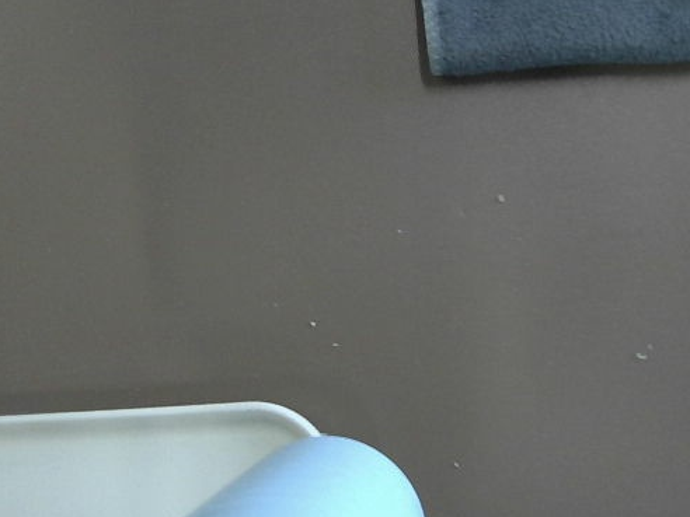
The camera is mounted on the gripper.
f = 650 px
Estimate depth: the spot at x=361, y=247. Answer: ~11.0 inches.
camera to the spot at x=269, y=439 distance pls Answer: ~10.9 inches.
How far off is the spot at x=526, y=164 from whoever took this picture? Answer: ~10.6 inches.
